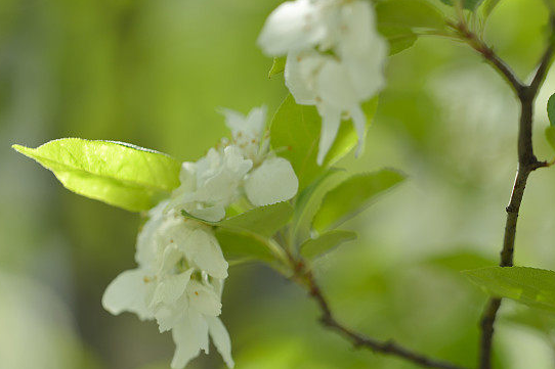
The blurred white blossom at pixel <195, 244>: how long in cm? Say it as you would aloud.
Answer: Ten centimetres.
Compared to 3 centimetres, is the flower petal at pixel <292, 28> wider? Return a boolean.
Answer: False
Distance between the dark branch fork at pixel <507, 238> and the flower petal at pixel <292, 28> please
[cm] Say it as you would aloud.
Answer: Ten centimetres.
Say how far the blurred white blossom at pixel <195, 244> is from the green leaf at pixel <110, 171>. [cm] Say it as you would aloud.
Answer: Four centimetres.
